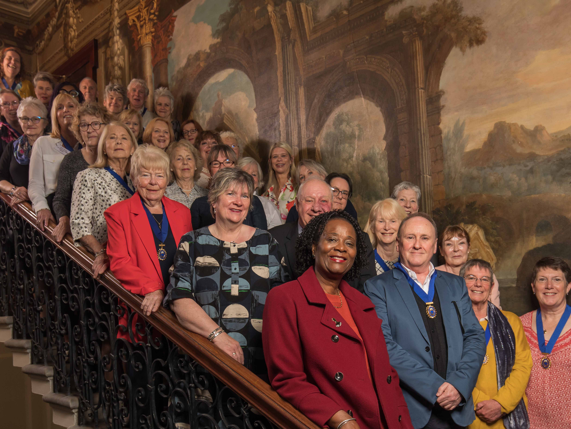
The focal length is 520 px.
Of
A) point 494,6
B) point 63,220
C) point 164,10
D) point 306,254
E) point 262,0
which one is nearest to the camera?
point 306,254

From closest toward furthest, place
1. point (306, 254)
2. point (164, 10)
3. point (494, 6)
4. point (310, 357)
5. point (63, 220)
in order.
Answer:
point (310, 357) → point (306, 254) → point (63, 220) → point (494, 6) → point (164, 10)

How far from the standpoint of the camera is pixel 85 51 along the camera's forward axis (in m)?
9.36

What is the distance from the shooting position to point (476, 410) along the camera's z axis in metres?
2.78

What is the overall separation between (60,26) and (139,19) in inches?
111

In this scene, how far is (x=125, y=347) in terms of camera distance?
290 centimetres

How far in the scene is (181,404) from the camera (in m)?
2.50

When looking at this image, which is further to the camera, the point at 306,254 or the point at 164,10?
the point at 164,10

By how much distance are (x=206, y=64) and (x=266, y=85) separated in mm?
1324

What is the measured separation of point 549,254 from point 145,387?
284cm

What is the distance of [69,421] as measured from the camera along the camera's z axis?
335 cm

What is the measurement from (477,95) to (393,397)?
113 inches

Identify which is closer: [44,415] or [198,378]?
[198,378]

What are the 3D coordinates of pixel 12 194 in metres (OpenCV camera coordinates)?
(-2.18, -0.16, 4.21)

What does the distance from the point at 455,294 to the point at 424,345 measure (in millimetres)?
337

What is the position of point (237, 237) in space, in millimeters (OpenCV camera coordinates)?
(-233, 112, 2533)

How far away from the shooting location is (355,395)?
197 centimetres

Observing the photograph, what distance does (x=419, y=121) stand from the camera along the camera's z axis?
459 cm

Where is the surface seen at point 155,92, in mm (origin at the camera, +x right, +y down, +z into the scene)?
(-1623, -1529, 6605)

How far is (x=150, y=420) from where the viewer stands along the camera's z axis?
2.70 meters

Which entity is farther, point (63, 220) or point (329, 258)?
point (63, 220)

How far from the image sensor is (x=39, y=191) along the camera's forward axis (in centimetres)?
405

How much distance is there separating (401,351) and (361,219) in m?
2.70
